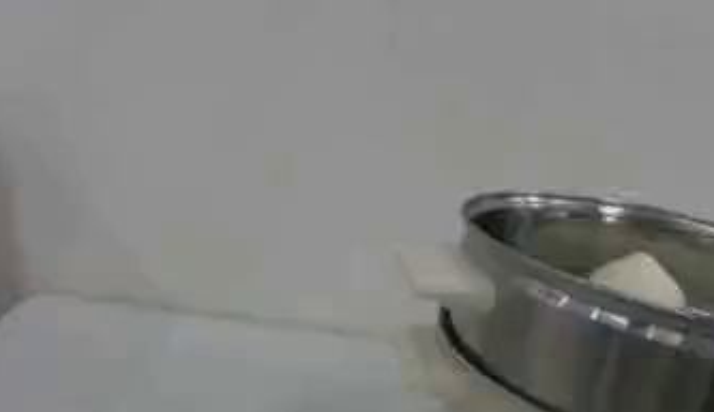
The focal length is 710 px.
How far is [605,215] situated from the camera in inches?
21.67

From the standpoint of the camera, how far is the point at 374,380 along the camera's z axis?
68.3cm

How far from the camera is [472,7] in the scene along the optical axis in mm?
690

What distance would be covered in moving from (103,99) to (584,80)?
18.90 inches

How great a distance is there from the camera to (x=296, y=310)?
0.785 meters

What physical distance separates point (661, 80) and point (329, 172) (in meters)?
0.344

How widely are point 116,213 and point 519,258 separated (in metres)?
0.533

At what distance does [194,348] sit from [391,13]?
1.248 ft

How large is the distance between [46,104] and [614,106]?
1.877 feet

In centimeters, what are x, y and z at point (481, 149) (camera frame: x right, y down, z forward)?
(12.8, -5.7, 72.5)

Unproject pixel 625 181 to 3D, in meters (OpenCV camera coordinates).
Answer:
(0.279, -0.025, 0.724)

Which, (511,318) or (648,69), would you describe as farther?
(648,69)

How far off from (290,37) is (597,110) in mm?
312

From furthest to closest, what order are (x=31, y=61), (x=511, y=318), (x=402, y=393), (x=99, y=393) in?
1. (x=31, y=61)
2. (x=402, y=393)
3. (x=99, y=393)
4. (x=511, y=318)

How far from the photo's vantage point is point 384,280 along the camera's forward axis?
2.526 feet

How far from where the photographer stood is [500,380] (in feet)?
1.230

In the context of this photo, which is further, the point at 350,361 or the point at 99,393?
the point at 350,361

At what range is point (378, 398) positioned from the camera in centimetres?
65.1

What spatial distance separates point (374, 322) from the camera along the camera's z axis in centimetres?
78.3

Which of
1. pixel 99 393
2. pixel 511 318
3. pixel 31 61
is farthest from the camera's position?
pixel 31 61

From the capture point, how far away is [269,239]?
767mm

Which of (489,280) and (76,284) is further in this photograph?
(76,284)

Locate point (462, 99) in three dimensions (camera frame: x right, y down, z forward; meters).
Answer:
(0.106, -0.104, 0.714)
